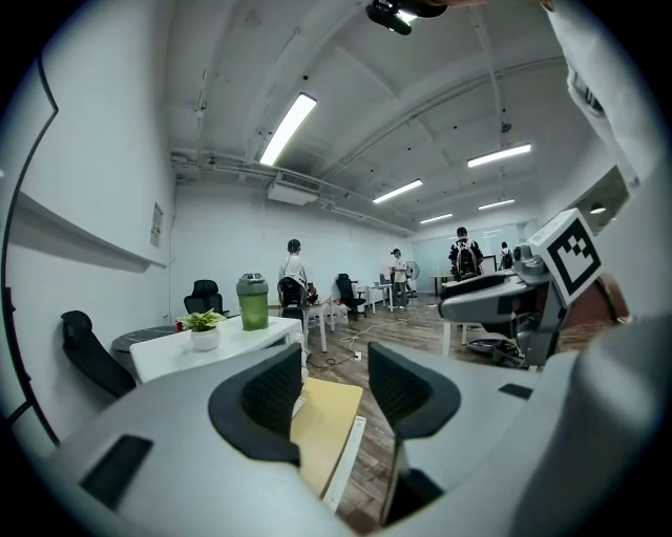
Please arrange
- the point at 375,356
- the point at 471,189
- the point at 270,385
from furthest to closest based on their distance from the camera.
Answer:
1. the point at 471,189
2. the point at 375,356
3. the point at 270,385

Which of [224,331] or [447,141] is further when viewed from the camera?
[447,141]

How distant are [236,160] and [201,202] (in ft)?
3.414

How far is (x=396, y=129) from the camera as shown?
194.8cm

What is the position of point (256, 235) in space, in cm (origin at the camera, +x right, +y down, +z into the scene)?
(-153.4, -59.8, 299.7)

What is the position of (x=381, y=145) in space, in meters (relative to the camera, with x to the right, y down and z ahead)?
(0.946, -2.320, 2.562)

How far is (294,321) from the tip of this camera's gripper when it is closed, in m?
0.404

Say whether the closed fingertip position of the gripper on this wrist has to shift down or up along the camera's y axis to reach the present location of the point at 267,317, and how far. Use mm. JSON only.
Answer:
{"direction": "down", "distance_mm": 95}

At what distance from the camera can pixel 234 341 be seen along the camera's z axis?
1.032 feet

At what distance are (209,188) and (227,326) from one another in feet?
10.984

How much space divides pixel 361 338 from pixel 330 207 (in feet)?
9.612

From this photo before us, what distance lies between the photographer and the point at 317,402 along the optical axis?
41.6 centimetres

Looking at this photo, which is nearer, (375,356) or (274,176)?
(375,356)

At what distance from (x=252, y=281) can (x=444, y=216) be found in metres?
6.349

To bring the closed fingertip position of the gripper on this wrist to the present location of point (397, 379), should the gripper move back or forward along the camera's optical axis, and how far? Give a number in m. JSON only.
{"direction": "back", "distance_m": 0.046}

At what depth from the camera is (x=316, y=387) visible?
0.492 m

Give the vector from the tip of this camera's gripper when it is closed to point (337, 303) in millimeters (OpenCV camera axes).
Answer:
(105, 848, 3500)

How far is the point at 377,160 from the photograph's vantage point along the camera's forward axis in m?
3.027

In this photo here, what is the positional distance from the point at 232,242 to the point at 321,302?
2.039m

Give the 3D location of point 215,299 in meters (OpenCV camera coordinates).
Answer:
(-1.545, 0.458, 1.796)

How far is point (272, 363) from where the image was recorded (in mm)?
68

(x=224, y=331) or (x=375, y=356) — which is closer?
(x=375, y=356)

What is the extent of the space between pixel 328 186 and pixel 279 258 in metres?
1.980

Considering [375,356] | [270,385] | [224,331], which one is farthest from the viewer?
[224,331]

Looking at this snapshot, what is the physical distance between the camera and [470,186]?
3709mm

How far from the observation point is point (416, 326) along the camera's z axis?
8.808 feet

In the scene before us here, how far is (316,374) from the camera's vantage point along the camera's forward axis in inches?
62.50
